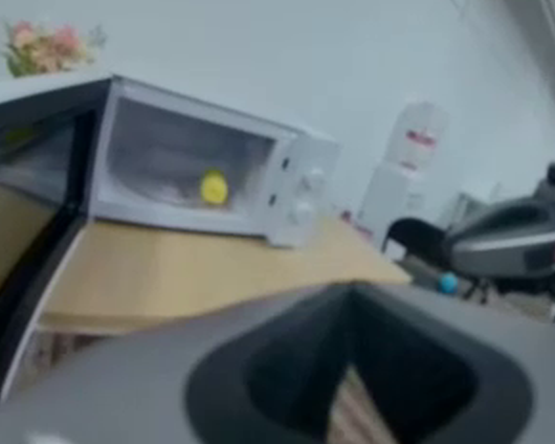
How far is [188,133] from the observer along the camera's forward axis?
27.88 inches

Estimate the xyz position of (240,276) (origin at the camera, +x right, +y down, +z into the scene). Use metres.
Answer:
(-0.063, 0.092, 0.512)

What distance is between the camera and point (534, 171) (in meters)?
3.443

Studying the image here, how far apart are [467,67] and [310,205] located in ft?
7.154

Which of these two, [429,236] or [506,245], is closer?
[506,245]

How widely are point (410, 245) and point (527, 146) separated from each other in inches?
137.30

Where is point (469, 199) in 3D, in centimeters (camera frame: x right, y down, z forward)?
(189.1, -13.3, 248.9)

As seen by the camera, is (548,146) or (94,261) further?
(548,146)

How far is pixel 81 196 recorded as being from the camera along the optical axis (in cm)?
40.9

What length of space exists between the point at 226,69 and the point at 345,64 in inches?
25.34

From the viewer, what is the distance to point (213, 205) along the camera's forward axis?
59.4 cm

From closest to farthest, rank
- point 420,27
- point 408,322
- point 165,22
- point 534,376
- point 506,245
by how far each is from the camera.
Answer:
point 534,376 → point 408,322 → point 506,245 → point 165,22 → point 420,27

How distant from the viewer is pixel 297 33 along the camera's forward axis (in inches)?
45.56

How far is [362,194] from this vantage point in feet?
6.147

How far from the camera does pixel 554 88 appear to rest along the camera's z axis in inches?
105.29

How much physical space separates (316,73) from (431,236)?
3.126ft

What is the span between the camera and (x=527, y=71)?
2.174 m
